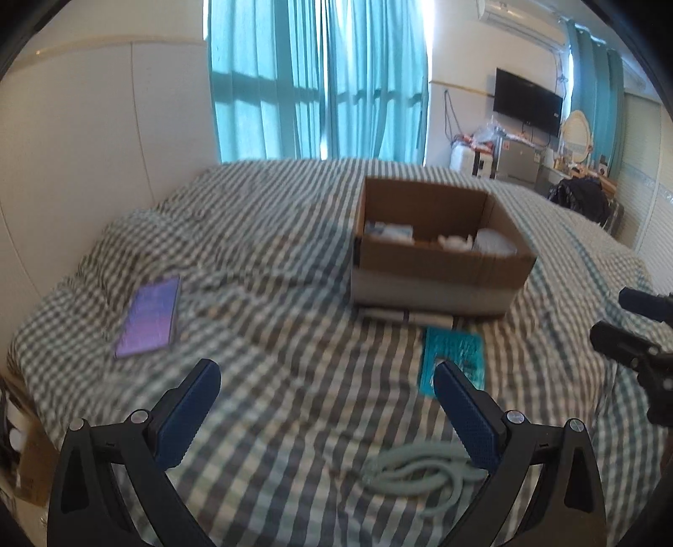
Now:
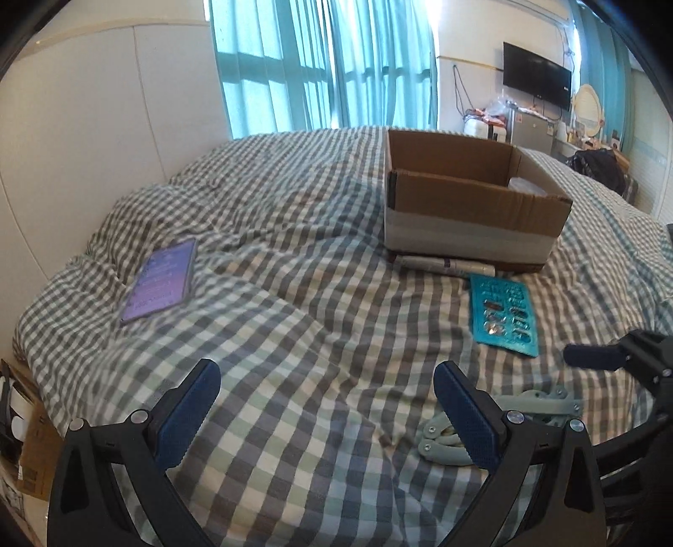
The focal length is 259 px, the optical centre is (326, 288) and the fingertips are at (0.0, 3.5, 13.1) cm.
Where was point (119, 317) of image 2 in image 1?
[113, 350]
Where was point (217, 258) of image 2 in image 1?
[199, 301]
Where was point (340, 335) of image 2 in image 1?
[303, 382]
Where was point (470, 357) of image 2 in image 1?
[413, 407]
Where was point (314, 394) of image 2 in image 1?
[276, 435]
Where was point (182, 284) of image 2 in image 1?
[168, 326]
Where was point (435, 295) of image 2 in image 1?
[391, 347]
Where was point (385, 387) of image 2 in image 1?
[338, 429]
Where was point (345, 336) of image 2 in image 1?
[307, 383]
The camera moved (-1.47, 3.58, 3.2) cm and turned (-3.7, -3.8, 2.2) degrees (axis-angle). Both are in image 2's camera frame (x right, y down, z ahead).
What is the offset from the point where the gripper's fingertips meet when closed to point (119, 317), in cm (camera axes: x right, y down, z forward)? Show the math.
In image 1: (113, 350)
Lens distortion: too large to triangulate
Estimated depth ≈ 20.0 cm
Right of the camera ≈ -21.1 cm
Down from the camera ≈ 3.0 cm
Offset = (right, down, depth) − fingertips = (-21.1, 3.0, 20.0) − (0.0, 3.5, 13.1) = (-21.1, -0.5, 6.9) cm
Is that point where the fingertips would close? no
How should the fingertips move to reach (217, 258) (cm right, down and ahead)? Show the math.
In image 1: (199, 301)
Lens distortion: too large to triangulate
Estimated depth ≈ 27.5 cm
Right of the camera ≈ -12.5 cm
Down from the camera ≈ -3.3 cm
Offset = (right, down, depth) − fingertips = (-12.5, -3.3, 27.5) − (0.0, 3.5, 13.1) = (-12.5, -6.8, 14.4) cm
Is that point where the fingertips would close? no
